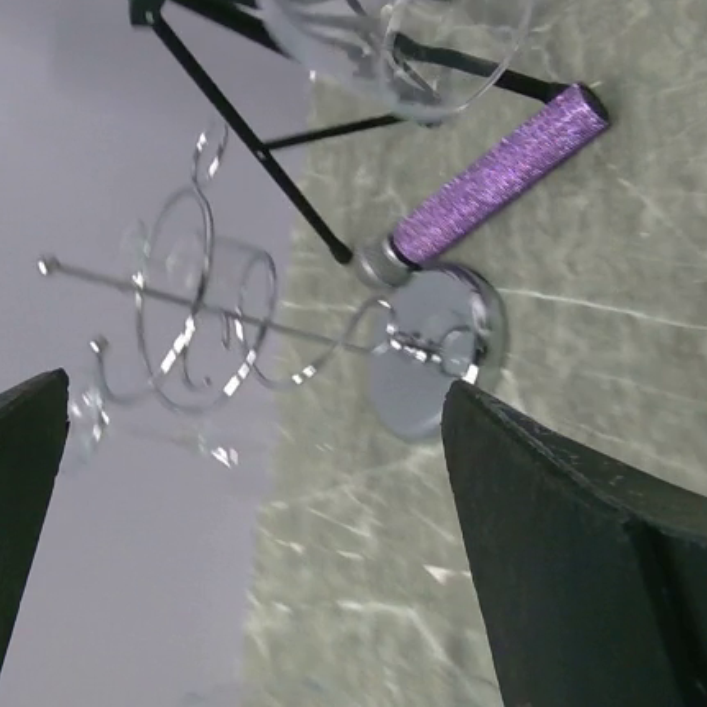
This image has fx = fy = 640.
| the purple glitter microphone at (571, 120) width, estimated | 4 centimeters. |
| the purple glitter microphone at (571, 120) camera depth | 42 centimeters. |
